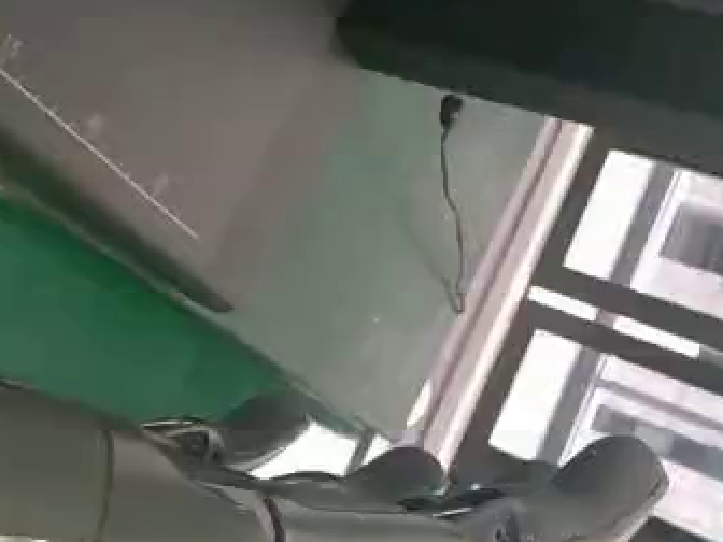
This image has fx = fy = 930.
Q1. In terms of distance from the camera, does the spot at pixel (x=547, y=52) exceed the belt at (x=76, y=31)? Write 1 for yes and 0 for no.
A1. 1

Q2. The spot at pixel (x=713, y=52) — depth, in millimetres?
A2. 414 mm

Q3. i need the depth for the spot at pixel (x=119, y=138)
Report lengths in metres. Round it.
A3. 0.39 m

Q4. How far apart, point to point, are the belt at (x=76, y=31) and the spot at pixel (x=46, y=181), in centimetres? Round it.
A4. 6 cm

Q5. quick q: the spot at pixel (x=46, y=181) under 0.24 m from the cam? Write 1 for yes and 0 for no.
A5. 0

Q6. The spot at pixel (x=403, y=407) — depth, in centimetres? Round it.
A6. 83 cm

